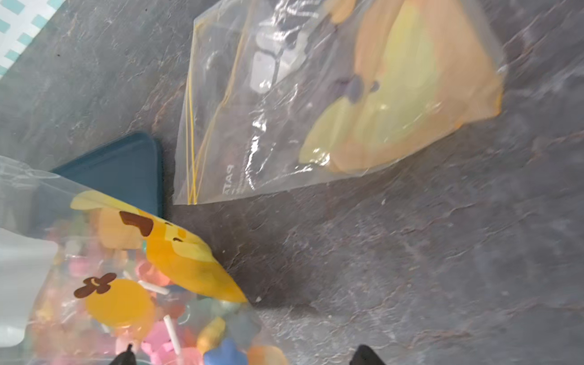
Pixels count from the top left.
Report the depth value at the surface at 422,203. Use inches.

8

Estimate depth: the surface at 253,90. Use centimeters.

26

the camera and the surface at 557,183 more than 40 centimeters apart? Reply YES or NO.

NO

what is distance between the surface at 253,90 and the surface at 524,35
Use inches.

7

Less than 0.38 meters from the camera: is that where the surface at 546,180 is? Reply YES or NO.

YES

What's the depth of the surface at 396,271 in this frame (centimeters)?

19

